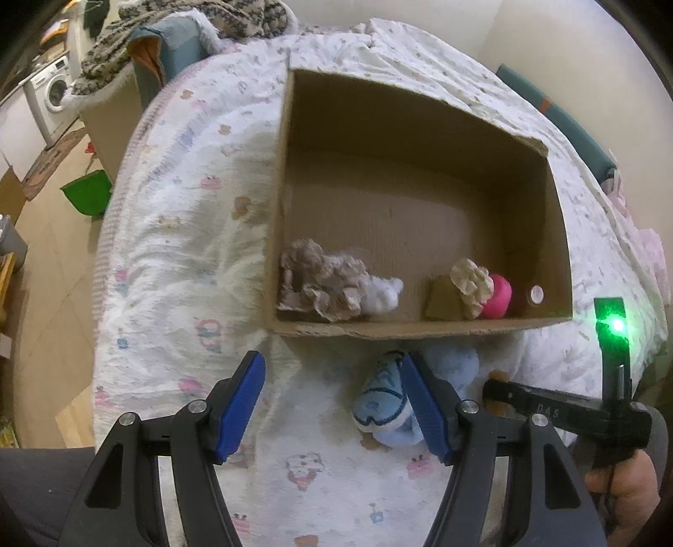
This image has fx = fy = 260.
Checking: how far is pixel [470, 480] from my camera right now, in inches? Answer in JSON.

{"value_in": 1.7}

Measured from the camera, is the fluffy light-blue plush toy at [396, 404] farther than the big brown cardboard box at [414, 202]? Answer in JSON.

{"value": false}

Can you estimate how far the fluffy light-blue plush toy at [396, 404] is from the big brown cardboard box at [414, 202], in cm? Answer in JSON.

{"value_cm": 20.3}

